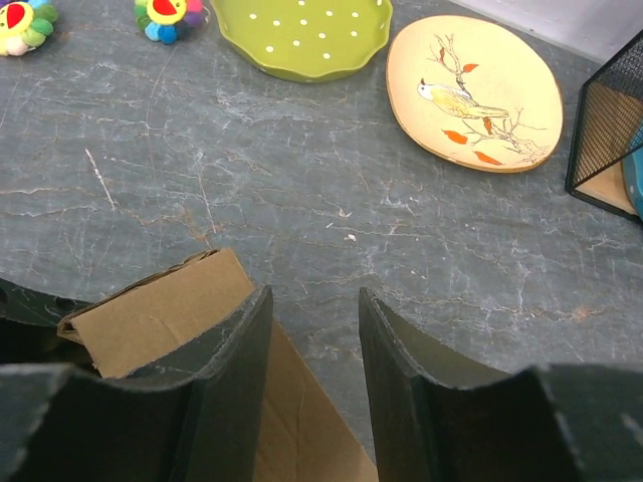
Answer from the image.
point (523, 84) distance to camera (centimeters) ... 43.5
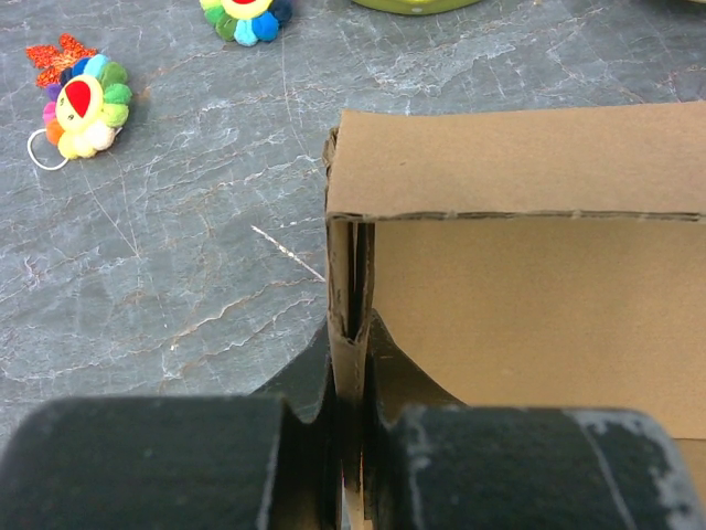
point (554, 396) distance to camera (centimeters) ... 19.6
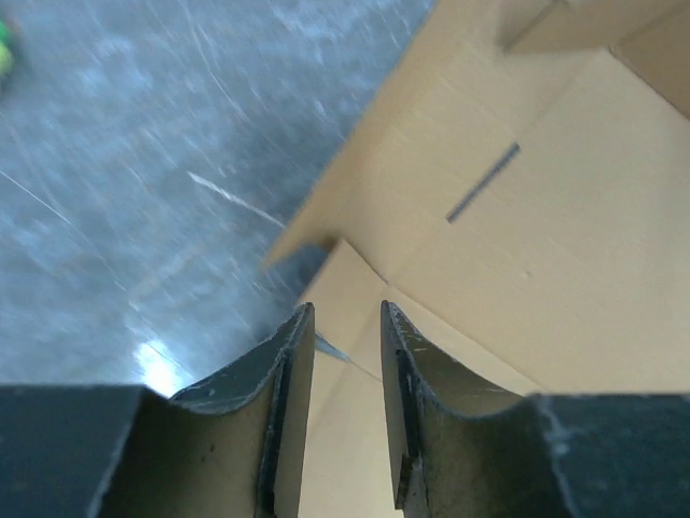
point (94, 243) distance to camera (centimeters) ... 24.7
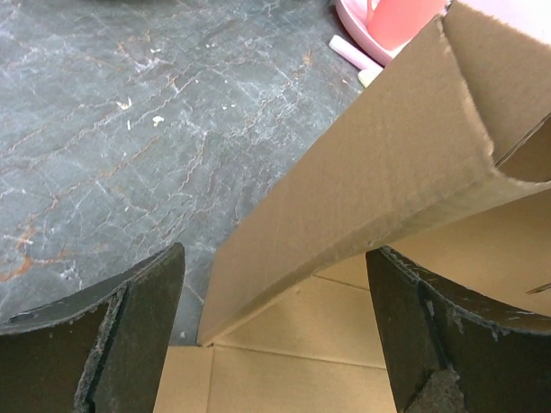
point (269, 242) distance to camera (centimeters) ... 15.4
